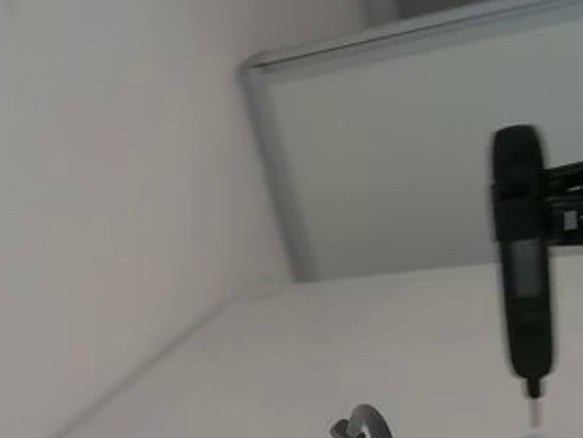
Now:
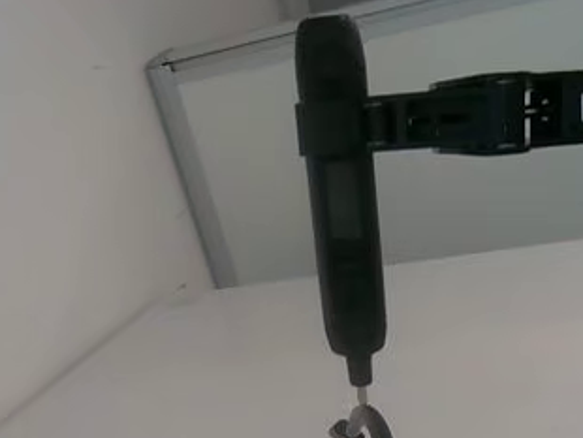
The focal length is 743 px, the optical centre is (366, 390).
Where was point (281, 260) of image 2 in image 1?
[360, 256]
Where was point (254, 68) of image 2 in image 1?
[344, 71]
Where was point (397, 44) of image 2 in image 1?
[485, 51]
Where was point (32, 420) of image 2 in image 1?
[127, 403]
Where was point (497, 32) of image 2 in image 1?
out of view
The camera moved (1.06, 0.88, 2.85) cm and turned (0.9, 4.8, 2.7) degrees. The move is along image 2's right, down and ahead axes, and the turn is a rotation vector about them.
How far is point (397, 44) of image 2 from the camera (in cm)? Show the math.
Match in image 1: (485, 51)
Lens distortion: small
Without the rotation = (485, 51) rotated by (-0.9, -4.8, -2.7) degrees = (406, 64)
Disparity in y = 64 - 44 = 20 px
Pixels from centre = 64 - 390 = -326 px
Depth = (focal length * move down - pixels from centre * move ahead) / disparity = (743 * 0.88 - (-326) * 2.85) / 20 = (653.84 - (-929.1)) / 20 = 1582.94 / 20 = 79.1 cm
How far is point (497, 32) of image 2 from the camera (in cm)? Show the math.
Match in image 1: out of view, so can't triangulate
Depth by eye ≈ 74.6 cm
